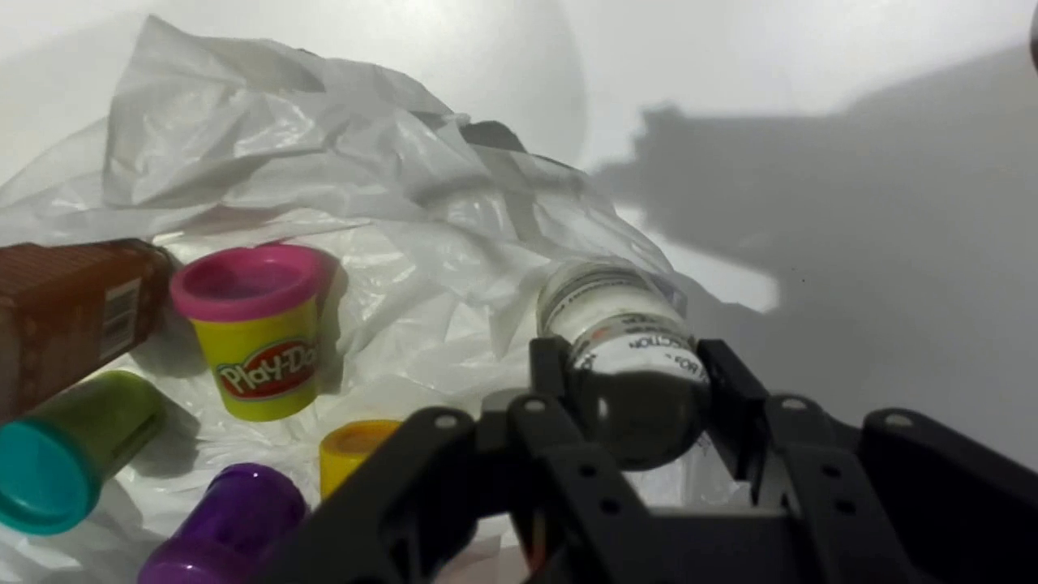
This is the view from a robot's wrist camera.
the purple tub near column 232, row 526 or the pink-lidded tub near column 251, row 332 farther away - the purple tub
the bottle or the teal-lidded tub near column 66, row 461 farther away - the teal-lidded tub
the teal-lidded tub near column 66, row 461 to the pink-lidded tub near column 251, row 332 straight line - 9 centimeters
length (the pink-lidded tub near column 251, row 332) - 6 centimeters
